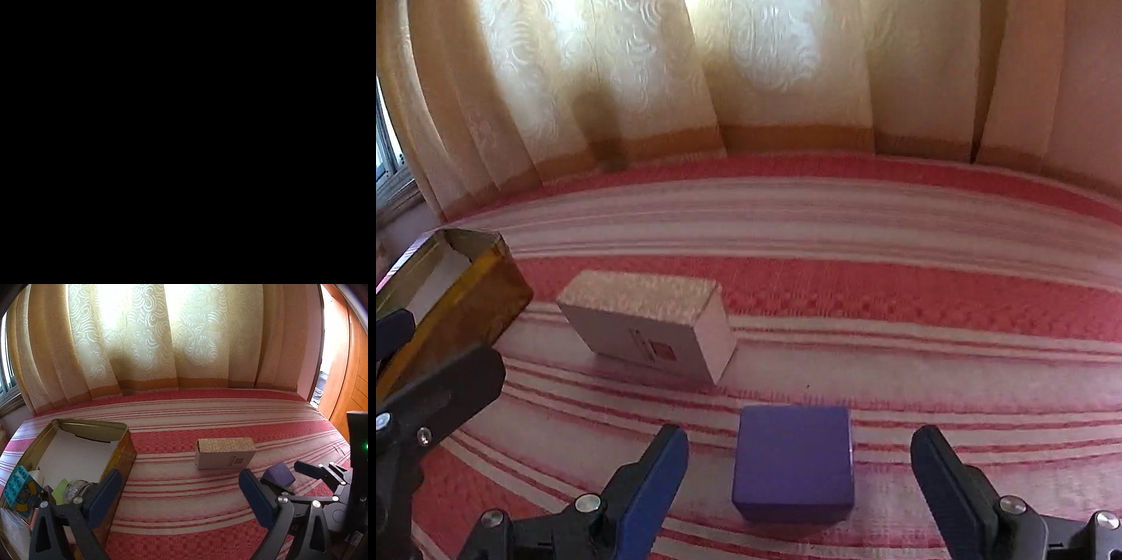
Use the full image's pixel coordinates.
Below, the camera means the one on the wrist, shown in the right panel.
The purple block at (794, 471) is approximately four centimetres in width.
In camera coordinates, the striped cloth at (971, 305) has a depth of nineteen centimetres.
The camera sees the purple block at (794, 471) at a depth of eleven centimetres.
